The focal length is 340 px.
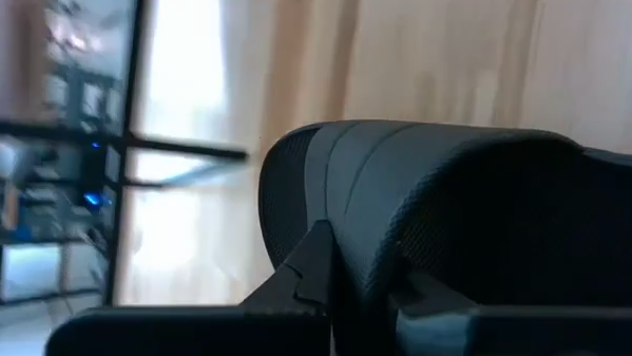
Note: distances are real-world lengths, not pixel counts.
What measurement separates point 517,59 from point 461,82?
2.5 centimetres

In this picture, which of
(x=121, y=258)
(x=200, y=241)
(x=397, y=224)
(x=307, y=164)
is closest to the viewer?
(x=397, y=224)

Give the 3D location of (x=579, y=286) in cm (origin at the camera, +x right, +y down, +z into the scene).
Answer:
(7.6, 3.1, 9.8)

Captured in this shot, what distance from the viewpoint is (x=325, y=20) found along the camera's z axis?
0.760 feet

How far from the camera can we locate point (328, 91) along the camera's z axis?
0.742 ft

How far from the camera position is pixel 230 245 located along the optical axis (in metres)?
0.299

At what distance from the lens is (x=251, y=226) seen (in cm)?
27.9

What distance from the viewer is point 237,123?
30.1 centimetres

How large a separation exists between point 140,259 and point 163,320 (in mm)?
477

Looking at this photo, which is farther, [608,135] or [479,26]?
[479,26]

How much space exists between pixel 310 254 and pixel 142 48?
0.515m

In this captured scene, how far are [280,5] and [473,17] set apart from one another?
15.8 centimetres

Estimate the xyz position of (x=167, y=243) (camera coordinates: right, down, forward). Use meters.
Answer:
(-0.172, 0.076, 0.392)

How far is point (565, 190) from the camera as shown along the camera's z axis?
0.099 meters

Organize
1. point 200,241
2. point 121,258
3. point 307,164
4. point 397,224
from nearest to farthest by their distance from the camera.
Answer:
point 397,224 < point 307,164 < point 200,241 < point 121,258

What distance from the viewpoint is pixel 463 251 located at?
0.112 metres

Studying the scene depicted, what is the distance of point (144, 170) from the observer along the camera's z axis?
1.494ft

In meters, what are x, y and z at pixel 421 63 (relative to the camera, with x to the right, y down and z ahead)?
(0.056, -0.060, 0.180)

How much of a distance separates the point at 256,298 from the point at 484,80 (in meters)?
0.147

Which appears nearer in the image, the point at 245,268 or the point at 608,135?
the point at 608,135

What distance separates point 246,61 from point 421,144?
9.79 inches

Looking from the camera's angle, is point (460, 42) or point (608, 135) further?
point (460, 42)

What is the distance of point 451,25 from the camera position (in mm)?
170
